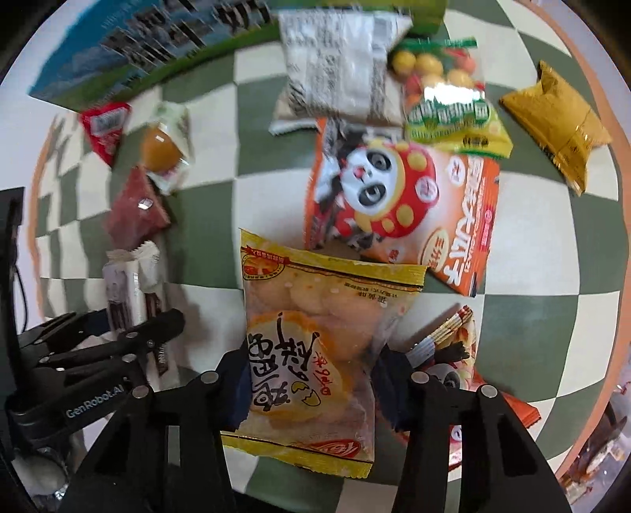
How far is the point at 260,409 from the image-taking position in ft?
0.341

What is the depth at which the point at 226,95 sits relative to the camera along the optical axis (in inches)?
5.95

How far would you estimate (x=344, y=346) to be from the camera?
0.106 metres

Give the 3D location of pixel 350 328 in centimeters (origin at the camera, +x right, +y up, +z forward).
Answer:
(1.6, -2.7, 10.6)

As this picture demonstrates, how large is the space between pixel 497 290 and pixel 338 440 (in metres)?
0.138

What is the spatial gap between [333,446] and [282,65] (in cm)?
24.7

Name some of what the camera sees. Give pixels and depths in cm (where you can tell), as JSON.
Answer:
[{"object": "yellow egg-cake bag", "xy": [316, 336], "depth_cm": 10.5}, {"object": "panda bag", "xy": [402, 205]}, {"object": "gold wrapper", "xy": [560, 118]}]

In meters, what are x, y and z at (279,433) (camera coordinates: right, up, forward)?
(-0.017, -0.081, 0.099)

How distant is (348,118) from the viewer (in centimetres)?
13.8

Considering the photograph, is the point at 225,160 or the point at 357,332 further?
the point at 225,160

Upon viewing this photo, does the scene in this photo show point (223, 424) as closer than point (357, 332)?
Yes

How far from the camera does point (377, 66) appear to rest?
0.122m

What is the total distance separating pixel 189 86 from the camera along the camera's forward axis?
0.158m

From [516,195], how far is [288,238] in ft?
0.545

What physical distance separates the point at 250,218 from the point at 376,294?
0.101 meters

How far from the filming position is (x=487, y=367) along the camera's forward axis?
0.138 meters

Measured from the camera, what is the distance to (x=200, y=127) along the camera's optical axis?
0.529ft

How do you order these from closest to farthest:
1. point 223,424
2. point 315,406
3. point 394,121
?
point 223,424 < point 315,406 < point 394,121
